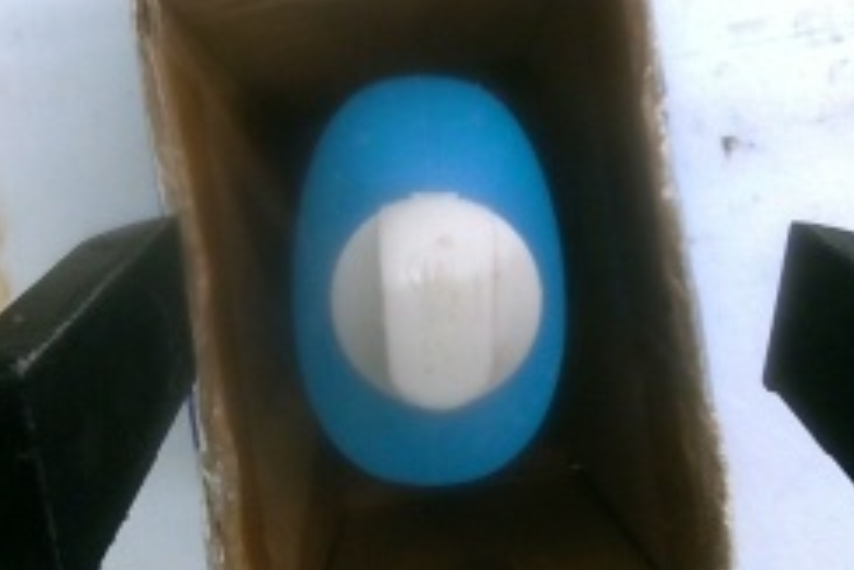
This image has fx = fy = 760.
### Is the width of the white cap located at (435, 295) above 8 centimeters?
no

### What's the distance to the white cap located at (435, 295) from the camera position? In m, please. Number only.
0.109

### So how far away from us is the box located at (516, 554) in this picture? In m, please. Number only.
0.203

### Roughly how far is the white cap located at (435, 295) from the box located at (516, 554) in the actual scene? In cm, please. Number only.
12.4

